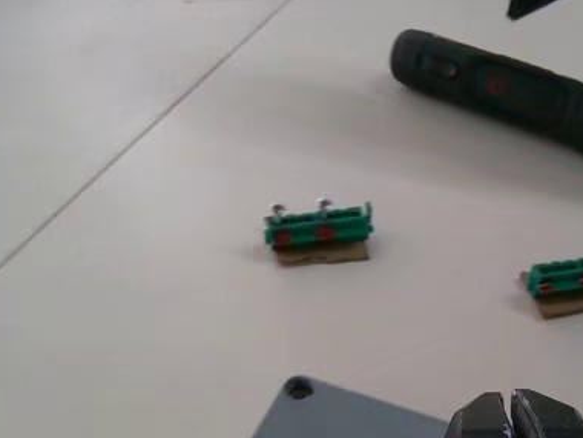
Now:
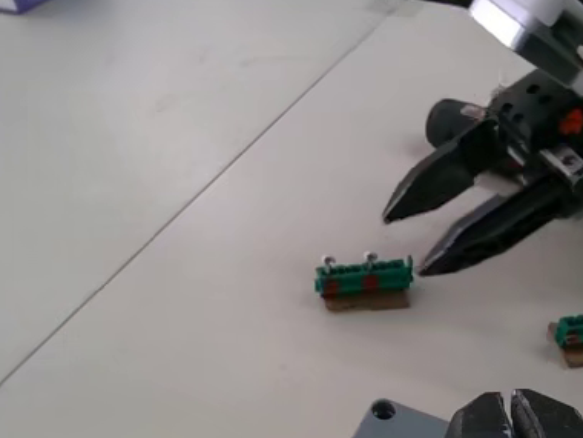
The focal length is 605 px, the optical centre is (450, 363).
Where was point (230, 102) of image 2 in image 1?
[167, 45]
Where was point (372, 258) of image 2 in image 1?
[326, 206]
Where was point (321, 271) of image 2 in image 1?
[270, 221]
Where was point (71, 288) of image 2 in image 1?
out of view
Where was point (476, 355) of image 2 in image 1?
[443, 308]
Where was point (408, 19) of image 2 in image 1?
out of view
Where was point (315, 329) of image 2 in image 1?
[264, 285]
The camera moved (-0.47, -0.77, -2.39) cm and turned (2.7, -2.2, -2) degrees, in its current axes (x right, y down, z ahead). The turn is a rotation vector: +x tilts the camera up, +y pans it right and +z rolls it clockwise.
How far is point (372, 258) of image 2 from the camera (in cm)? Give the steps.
Same point in image 1: (326, 206)
Lens distortion: small
Without the rotation = (326, 206) rotated by (-2.7, 2.2, 2) degrees = (356, 233)
Parallax in y = 233 - 258 = -25 px
Pixels from centre = 233 - 363 = -130 px
Depth = (focal length × move down - pixels from centre × move ahead) / parallax = (605 × (-0.77) - (-130) × (-2.39)) / (-25) = (-465.85 - 310.7) / (-25) = -776.55 / (-25) = 31.1 cm
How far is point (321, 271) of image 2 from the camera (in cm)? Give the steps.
Same point in image 1: (270, 221)
Lens distortion: small
Without the rotation = (270, 221) rotated by (-2.7, 2.2, 2) degrees = (301, 246)
Parallax in y = 246 - 271 = -25 px
Pixels from centre = 246 - 363 = -117 px
Depth = (focal length × move down - pixels from centre × move ahead) / parallax = (605 × (-0.77) - (-117) × (-2.39)) / (-25) = (-465.85 - 279.63) / (-25) = -745.48 / (-25) = 29.8 cm
